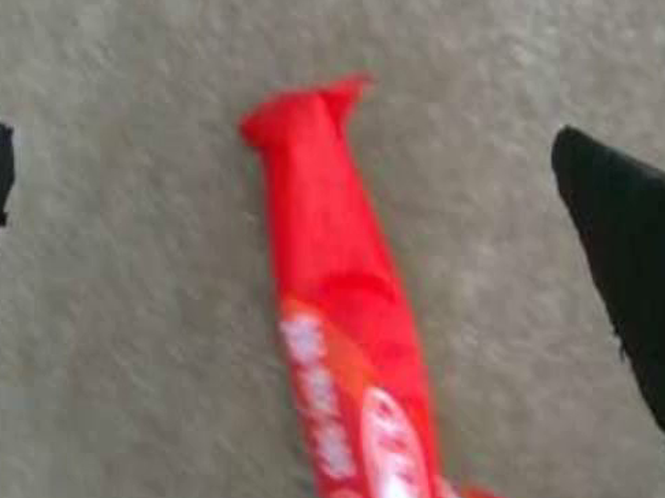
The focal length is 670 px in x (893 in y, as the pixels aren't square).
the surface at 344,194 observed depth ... 9.6 inches
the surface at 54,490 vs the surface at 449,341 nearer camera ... the surface at 54,490
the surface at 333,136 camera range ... 9.7 inches
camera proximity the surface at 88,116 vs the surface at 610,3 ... the surface at 88,116
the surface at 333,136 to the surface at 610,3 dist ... 5.1 inches
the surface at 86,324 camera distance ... 9.2 inches
